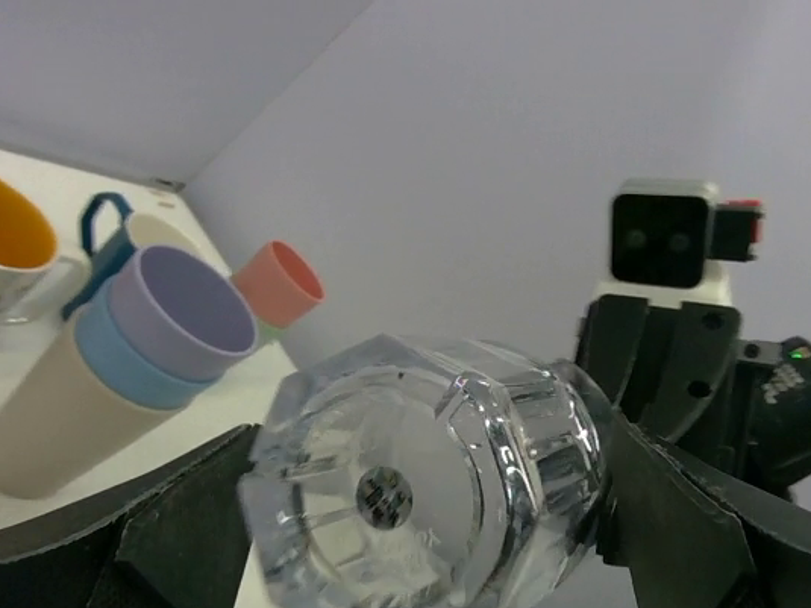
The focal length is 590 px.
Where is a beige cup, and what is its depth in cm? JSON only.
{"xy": [64, 420], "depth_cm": 34.9}
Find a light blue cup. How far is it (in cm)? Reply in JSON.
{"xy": [120, 367], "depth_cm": 33.2}
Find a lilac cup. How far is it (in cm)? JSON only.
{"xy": [161, 322], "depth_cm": 32.0}
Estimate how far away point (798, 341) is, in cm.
29.9
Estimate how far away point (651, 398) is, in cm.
21.0
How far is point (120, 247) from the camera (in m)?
0.473
